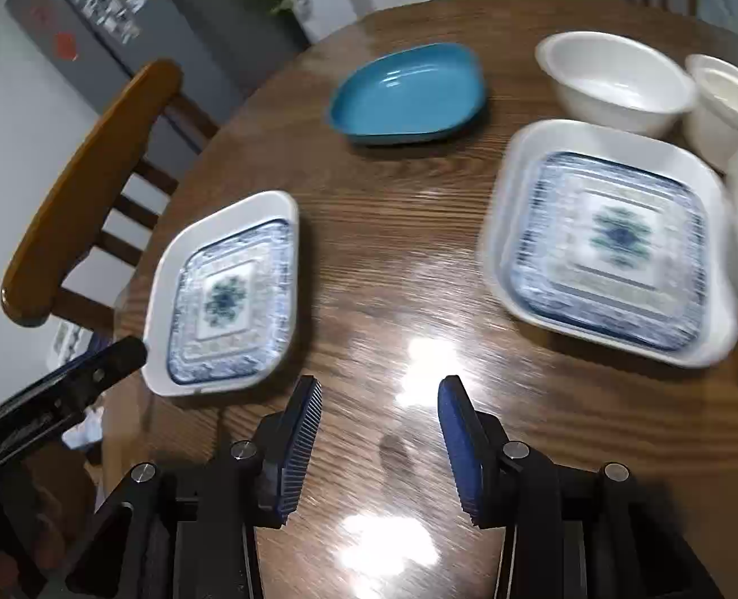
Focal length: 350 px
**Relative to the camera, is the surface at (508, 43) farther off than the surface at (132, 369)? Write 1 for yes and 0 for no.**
1

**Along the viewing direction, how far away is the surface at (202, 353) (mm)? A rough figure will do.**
Estimated at 229 millimeters.

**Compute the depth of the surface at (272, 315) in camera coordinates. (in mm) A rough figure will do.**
Looks like 217 millimeters.

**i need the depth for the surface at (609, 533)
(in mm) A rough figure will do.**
That's 46 millimeters.

